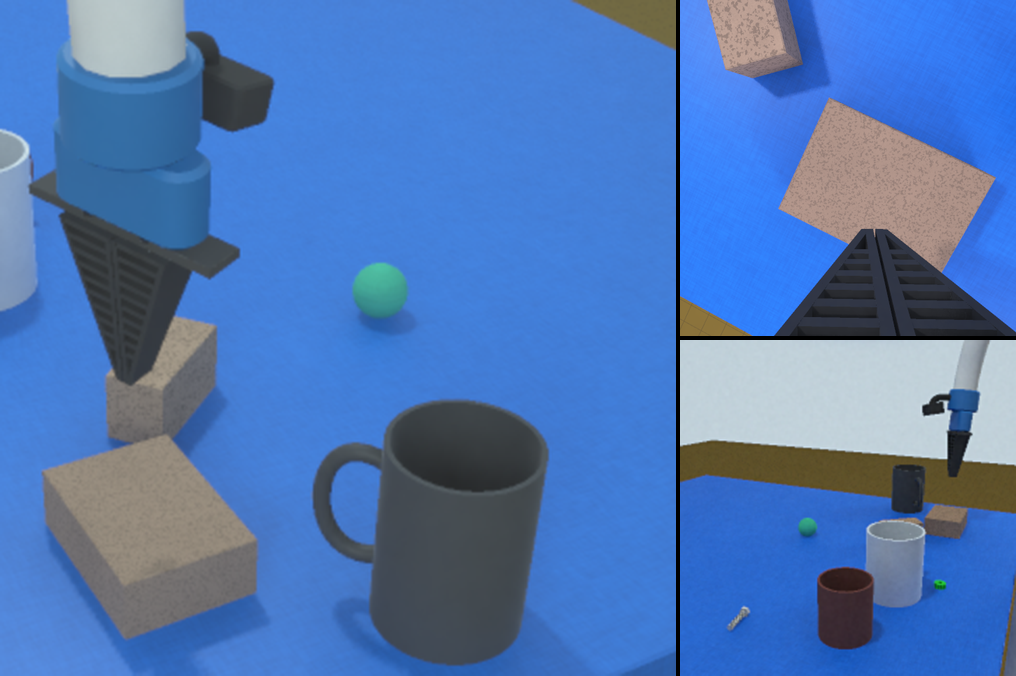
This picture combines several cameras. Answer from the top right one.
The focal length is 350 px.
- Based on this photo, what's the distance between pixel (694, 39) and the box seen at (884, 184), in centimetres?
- Straight line: 17.0 cm.
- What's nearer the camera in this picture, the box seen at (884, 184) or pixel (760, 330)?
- The box seen at (884, 184), I think.
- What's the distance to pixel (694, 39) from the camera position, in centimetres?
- Maybe 24.9 cm.
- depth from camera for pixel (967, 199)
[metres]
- Looks like 0.211 m.
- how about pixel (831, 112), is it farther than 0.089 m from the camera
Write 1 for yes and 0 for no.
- 1
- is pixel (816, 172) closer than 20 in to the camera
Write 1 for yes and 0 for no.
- 1
